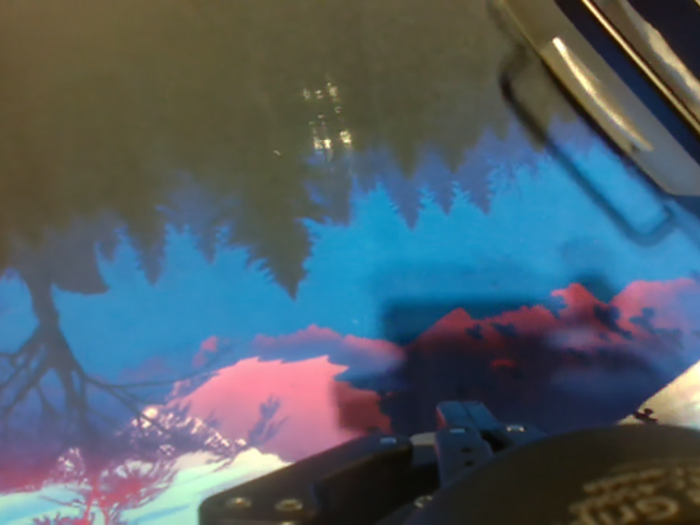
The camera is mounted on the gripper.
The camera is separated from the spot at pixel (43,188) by 414 millimetres.
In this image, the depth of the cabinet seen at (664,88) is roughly 256 millimetres.
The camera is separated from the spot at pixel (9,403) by 428 millimetres.
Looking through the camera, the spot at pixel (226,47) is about 407 millimetres away.
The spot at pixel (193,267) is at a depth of 420 millimetres.
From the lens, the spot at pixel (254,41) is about 407 millimetres away.
